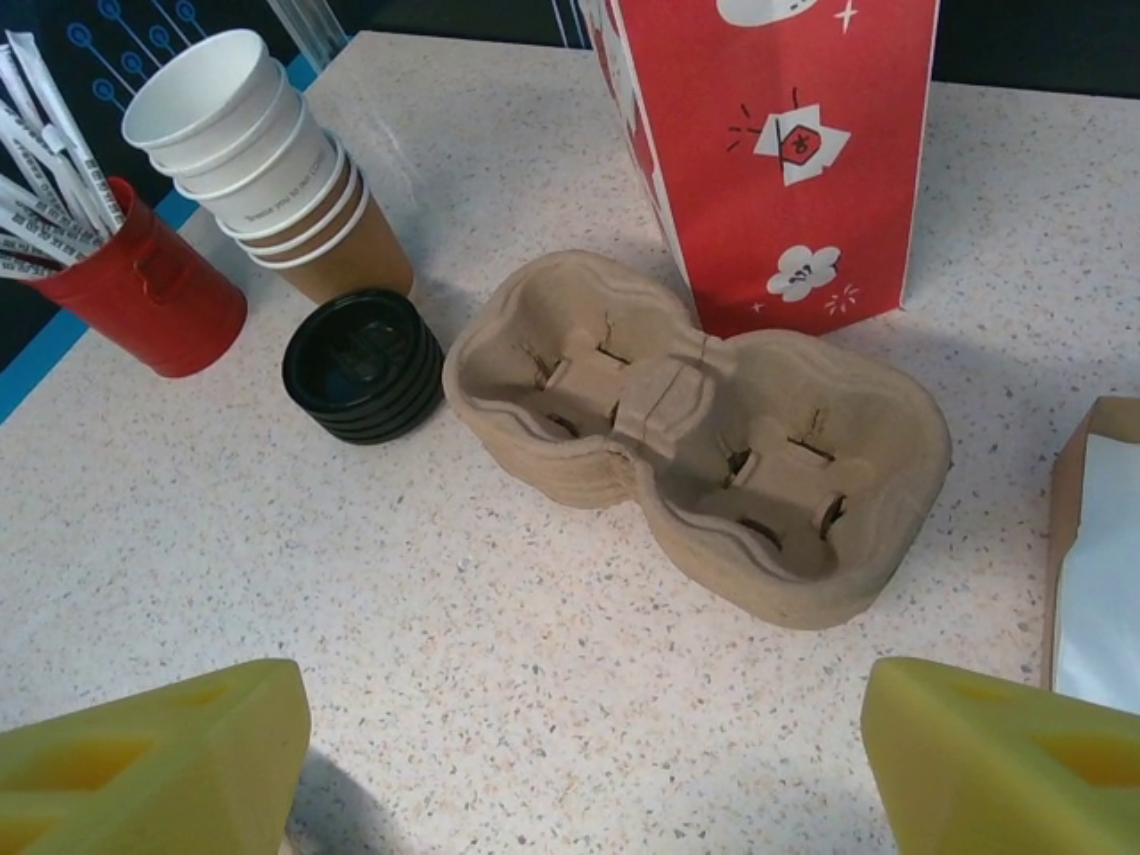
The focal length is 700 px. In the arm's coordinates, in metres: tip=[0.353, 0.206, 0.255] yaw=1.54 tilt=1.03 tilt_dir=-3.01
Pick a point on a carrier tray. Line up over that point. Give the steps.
Carrier tray: at (695, 437)
Spot straight below the gripper: (738, 806)
Gap right in the image ≈ 0.006 m, after correcting for the viewing angle (in raw pixels, the point is left of the landing spot)
Gap up in the image ≈ 0.130 m
Image right, in the arm's axes = (cos(yaw), sin(yaw)) = (cos(1.54), sin(1.54)) = (0.031, 1.000)
Image up, in the arm's axes = (-sin(yaw), cos(yaw)) = (-1.000, 0.031)
Move = gap right × image right + gap up × image up = 0.006 × (0.031, 1.000) + 0.130 × (-1.000, 0.031) = (-0.130, 0.010) m
Goal = tip + move = (0.353, 0.206) + (-0.130, 0.010) = (0.223, 0.216) m
Distance to move = √((-0.130)² + 0.010²) = 0.130 m
Already lined up (within 0.02 m)? 0.130 ≥ 0.02, so no
